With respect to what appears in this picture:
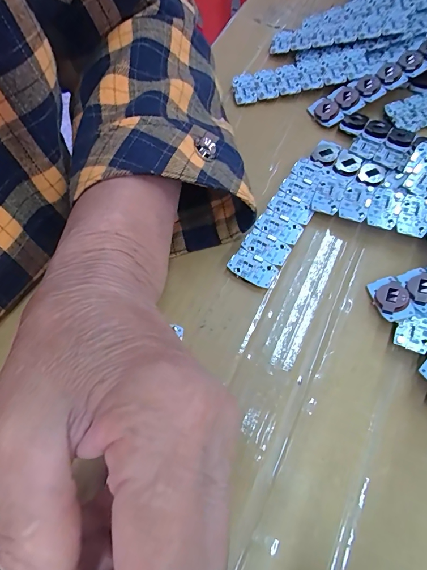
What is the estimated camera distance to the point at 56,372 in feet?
0.344

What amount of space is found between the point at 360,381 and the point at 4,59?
0.236 m

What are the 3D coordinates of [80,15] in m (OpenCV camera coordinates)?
(-0.074, -0.150, 0.193)

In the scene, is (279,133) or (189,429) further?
(279,133)

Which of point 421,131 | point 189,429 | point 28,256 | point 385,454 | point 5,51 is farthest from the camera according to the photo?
point 421,131

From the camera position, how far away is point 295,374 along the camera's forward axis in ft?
0.647

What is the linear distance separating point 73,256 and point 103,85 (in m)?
0.110

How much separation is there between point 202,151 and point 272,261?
8.0 centimetres

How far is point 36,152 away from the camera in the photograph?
0.183m

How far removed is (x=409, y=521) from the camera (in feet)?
0.548

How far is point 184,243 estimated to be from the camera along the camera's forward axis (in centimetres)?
23.1

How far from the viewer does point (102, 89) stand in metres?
0.192

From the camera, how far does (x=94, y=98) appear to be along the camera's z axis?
19.1 cm

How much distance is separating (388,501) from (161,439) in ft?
0.478

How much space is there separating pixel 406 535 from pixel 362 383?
7.0cm

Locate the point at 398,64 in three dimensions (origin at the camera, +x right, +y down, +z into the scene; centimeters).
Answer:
(14.5, -17.2, 27.2)

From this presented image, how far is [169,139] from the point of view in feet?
0.584

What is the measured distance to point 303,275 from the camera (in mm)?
224

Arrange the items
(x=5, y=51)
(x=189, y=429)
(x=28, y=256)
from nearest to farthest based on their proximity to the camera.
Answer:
(x=189, y=429)
(x=5, y=51)
(x=28, y=256)

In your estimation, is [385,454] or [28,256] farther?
[28,256]

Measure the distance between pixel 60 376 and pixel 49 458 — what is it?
0.92 inches

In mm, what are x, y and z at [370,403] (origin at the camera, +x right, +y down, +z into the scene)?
(86, 65, 191)

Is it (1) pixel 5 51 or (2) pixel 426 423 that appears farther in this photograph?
(2) pixel 426 423
